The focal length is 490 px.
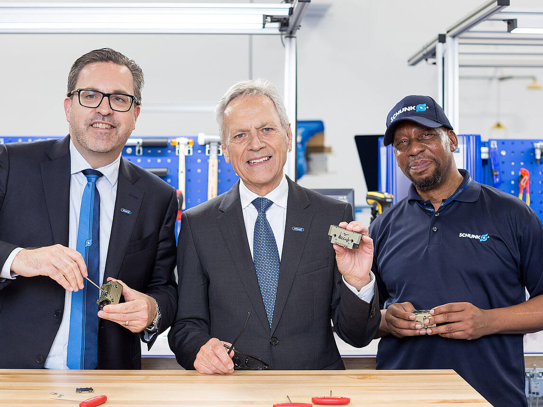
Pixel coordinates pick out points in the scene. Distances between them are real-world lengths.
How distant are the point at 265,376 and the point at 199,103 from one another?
140 inches

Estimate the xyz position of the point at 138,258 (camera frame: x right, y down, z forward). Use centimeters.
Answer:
(-46, 19, 168)

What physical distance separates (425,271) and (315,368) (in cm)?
55

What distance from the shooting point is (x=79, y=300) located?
1581 millimetres

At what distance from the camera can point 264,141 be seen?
162 centimetres

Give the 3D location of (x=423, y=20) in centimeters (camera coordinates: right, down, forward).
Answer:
(149, -179, 482)

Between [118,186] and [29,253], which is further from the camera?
[118,186]

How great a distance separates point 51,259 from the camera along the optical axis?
131cm

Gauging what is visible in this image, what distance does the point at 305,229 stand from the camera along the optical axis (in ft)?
5.30

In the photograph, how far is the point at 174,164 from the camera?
2788 mm

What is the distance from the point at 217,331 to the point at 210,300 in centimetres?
10

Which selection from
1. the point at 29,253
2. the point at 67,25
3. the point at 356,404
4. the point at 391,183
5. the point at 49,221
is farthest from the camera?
the point at 391,183

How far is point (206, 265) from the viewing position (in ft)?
5.20

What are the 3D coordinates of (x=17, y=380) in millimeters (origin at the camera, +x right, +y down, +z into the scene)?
(-662, 460, 1260)

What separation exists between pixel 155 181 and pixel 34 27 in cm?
111

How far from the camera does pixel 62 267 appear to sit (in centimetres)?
130

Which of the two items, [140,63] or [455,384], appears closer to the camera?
[455,384]

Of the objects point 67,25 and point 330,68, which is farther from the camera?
point 330,68

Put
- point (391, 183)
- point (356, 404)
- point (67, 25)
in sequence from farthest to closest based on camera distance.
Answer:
point (391, 183), point (67, 25), point (356, 404)

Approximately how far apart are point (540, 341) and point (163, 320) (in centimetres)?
188

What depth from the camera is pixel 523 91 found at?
15.8 feet

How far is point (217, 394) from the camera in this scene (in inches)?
46.5

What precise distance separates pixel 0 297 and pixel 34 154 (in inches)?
19.3
